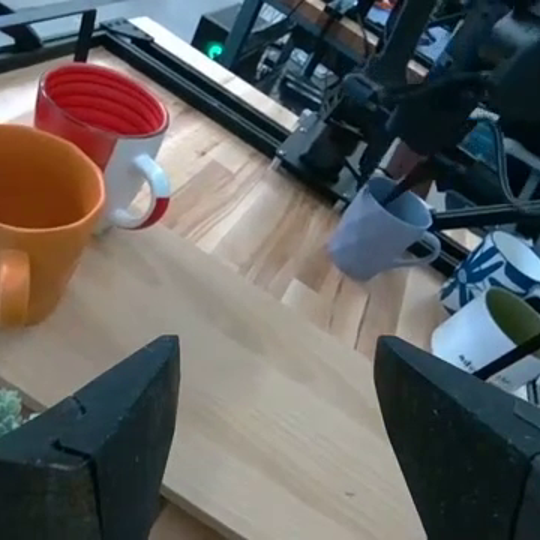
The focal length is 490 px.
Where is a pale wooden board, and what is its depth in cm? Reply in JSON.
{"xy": [285, 471], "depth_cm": 31.9}
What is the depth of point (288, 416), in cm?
34.9
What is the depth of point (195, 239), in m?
0.508
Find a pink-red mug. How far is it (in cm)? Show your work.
Pixel: (98, 110)
Edge pixels: (61, 66), (167, 205)
Size in the image = sqrt((167 - 61)^2 + (205 - 66)^2) = 175 px
Physical size ≈ 12.4 cm
Distance = focal length * physical size / size in the image = 490 * 12.4 / 175 = 34.7 cm
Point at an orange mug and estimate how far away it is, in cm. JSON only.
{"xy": [15, 180], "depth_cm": 29.3}
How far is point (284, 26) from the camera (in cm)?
237.2
